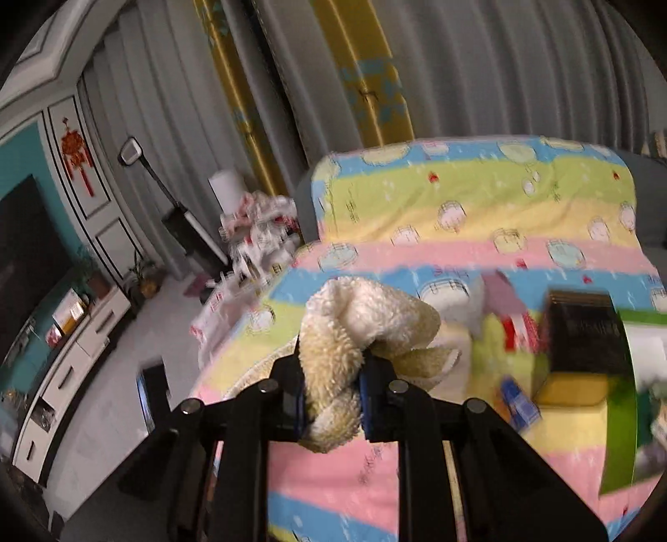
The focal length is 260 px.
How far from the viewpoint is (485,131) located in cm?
75.9

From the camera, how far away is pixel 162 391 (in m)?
0.191

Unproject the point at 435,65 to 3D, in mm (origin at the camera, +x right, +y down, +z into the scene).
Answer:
(374, -771, 662)

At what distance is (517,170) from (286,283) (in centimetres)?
64.9

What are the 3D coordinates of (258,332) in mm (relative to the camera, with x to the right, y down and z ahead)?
(-159, 123, 512)

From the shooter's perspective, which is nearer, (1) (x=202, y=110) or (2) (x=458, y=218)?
(2) (x=458, y=218)

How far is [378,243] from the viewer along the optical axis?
0.653 m

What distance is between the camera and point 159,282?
1.945 metres

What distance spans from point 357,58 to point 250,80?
0.466 meters

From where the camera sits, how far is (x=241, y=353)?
474mm

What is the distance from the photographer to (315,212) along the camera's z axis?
73.2cm

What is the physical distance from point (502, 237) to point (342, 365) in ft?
1.896

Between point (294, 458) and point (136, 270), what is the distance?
7.458 feet

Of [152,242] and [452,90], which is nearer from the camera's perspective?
[452,90]

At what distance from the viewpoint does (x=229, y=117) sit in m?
1.041

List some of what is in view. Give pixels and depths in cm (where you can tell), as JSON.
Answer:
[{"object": "striped pastel cartoon-print bedsheet", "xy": [479, 200], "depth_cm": 53.9}, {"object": "cream fluffy fleece cloth", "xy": [354, 333]}]

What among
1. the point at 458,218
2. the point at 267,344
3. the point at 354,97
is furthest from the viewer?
the point at 354,97

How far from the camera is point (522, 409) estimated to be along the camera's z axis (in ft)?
0.662
